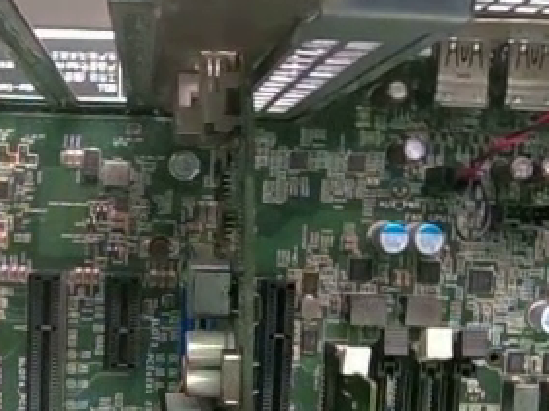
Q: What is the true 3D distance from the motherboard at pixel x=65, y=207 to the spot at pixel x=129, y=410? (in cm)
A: 5.8
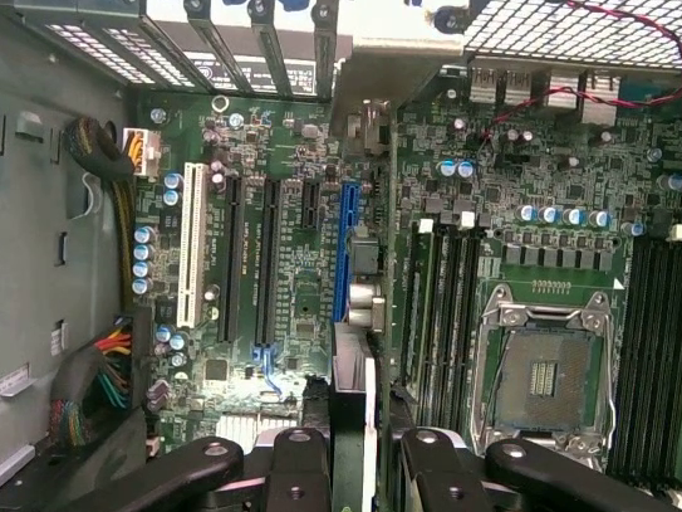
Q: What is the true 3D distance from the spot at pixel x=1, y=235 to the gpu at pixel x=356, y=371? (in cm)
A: 13.1
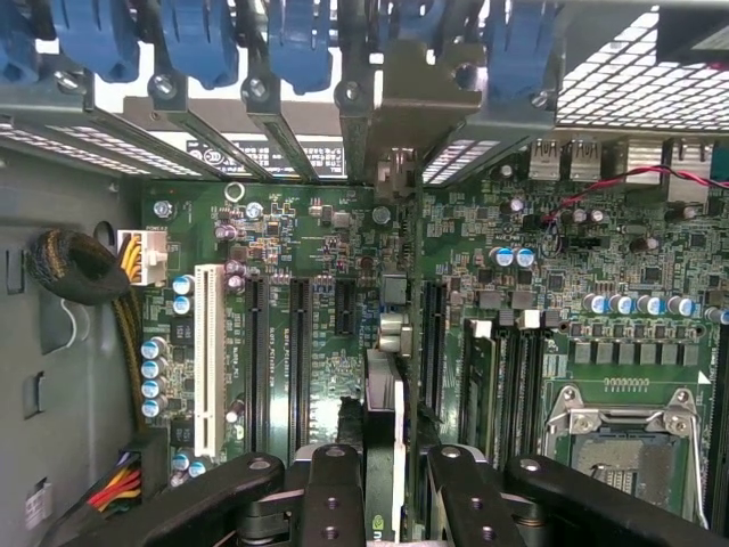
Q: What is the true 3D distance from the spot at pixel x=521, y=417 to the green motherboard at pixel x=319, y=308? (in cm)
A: 10.9
